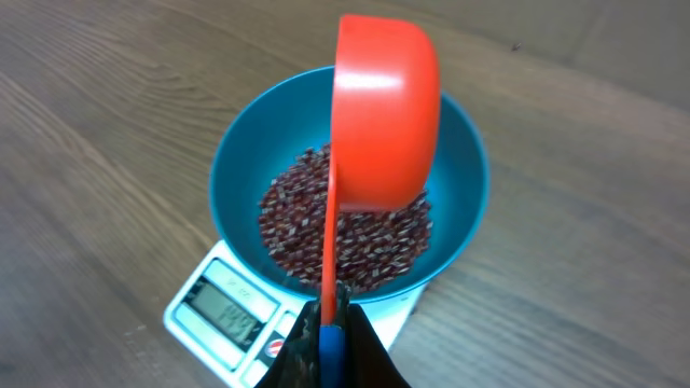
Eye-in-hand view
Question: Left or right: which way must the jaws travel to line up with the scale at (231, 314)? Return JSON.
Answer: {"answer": "left"}

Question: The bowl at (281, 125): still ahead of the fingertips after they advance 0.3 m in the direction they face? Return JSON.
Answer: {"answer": false}

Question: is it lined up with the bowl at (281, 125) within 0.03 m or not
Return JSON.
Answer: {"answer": false}

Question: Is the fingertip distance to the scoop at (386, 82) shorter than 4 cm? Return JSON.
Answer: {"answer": false}

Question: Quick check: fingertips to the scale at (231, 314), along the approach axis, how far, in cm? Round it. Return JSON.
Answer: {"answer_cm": 12}

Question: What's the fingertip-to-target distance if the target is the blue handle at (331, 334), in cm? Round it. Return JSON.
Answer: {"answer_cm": 2}

